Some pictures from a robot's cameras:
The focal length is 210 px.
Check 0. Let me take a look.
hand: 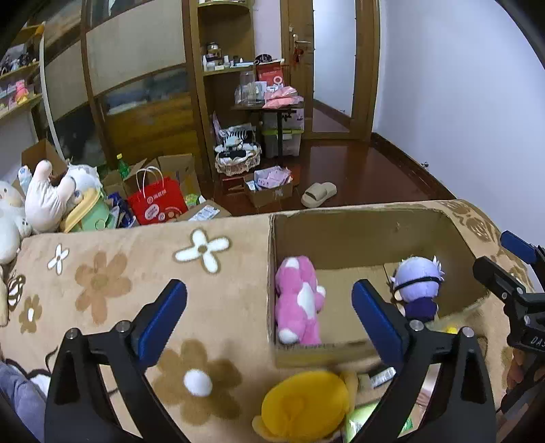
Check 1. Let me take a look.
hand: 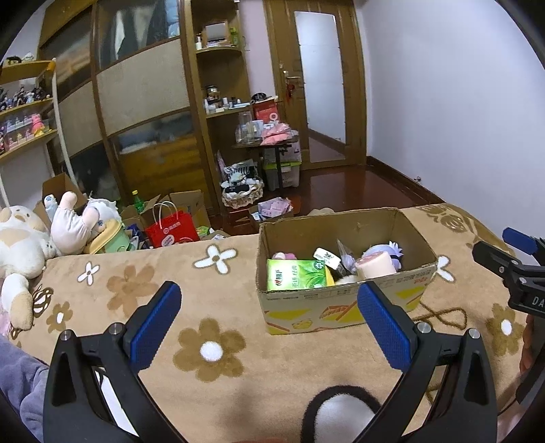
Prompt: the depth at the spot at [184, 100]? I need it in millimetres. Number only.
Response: 1024

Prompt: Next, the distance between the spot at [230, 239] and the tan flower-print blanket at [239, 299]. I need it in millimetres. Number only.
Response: 178

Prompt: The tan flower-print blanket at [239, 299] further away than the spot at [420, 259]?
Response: Yes.

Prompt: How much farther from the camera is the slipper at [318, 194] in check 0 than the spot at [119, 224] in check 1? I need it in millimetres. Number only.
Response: 339

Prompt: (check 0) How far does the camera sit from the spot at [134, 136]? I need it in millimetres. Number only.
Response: 1061

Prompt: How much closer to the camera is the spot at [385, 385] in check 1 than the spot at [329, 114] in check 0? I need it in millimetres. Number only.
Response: 1543

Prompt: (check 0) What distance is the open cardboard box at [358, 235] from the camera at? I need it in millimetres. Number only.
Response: 247

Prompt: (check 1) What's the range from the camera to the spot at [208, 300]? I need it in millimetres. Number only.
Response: 346

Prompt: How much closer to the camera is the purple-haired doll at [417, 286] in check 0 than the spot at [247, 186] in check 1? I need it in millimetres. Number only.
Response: 1098

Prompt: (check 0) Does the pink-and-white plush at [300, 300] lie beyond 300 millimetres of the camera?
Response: No.

